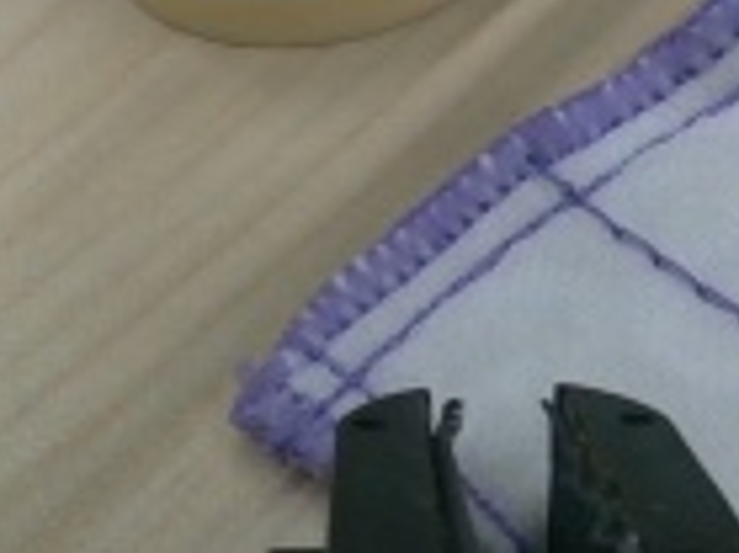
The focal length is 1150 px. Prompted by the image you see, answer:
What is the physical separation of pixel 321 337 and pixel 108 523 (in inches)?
1.20

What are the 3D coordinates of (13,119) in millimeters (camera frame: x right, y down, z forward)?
(-46, -20, 154)

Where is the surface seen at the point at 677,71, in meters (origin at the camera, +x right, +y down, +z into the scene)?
(0.037, -0.024, 0.140)

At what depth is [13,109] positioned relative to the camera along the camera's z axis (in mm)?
156

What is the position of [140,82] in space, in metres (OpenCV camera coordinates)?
(-0.030, -0.025, 0.154)

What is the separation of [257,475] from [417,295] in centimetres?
2.7

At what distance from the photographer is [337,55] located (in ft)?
0.496

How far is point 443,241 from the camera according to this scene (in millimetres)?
133

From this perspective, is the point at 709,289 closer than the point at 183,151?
Yes

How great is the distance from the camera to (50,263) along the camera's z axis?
14.0 centimetres

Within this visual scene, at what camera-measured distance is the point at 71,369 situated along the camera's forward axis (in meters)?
0.132

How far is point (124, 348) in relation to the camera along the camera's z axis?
0.132 m

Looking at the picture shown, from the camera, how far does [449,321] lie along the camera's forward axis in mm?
127

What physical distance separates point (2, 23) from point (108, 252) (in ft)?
0.147

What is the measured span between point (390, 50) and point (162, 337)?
48 millimetres

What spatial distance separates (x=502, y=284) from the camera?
0.421 ft

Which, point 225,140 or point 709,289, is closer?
point 709,289

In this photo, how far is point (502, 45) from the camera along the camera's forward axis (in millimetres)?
147

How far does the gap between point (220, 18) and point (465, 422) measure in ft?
0.238
